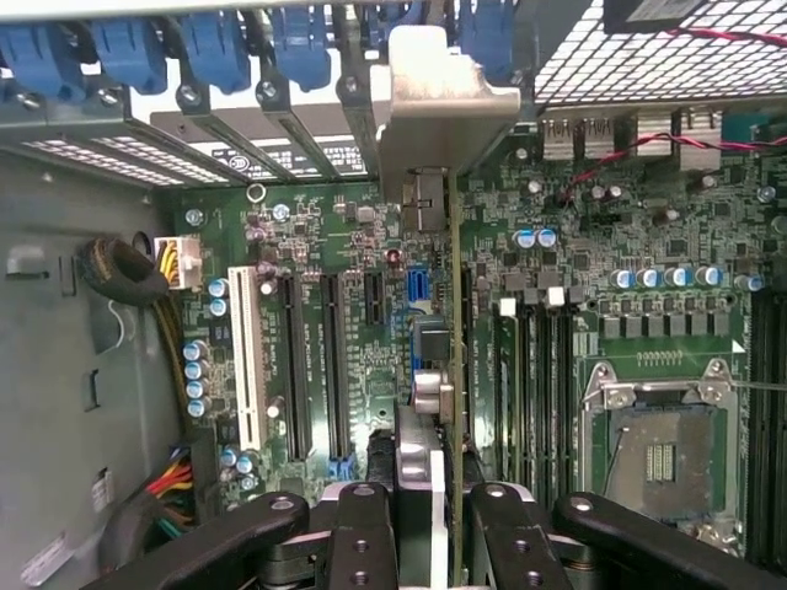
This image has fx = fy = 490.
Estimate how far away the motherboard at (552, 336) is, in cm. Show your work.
Physical span ≈ 27.8 cm
Edges: (184, 304), (756, 355)
Apparent span = √((756 - 184)² + (355 - 304)²) = 574 px
Depth = focal length · physical span / apparent span = 490 · 27.8 / 574 = 23.7 cm
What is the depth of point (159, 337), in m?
0.228
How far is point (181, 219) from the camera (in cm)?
23.1
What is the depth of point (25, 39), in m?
0.105
